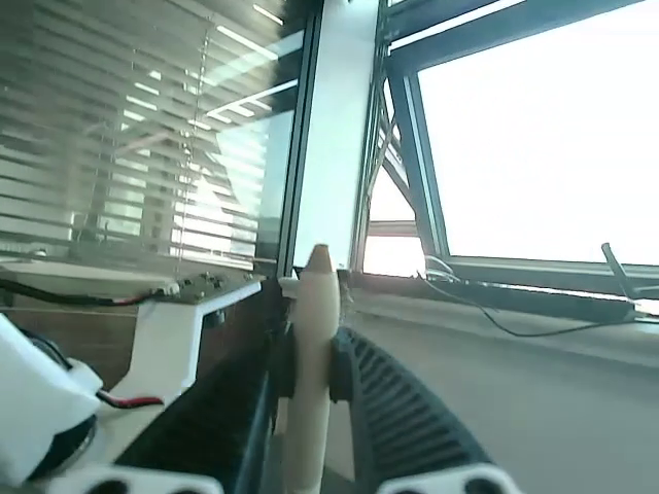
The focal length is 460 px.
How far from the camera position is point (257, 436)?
0.09 meters

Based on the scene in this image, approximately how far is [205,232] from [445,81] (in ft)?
1.51

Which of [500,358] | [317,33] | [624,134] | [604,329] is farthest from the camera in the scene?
[317,33]

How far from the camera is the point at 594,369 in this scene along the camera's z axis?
1.413 feet

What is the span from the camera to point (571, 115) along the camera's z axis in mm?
640

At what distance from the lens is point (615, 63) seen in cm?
59.8

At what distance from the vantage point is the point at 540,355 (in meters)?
0.47

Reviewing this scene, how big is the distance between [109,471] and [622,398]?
0.46 metres

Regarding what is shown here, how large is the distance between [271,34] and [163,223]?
1.095 feet

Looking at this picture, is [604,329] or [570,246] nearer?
[604,329]

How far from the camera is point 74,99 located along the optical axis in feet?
1.90

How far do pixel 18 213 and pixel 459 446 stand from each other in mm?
617

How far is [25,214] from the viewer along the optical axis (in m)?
0.55

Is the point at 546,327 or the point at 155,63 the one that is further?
the point at 155,63

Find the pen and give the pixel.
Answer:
[312,298]

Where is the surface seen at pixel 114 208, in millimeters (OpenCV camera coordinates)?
(-299, -51, 613)

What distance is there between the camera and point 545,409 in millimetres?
465

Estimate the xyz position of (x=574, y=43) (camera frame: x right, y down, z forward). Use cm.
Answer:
(31.4, -27.6, 63.1)
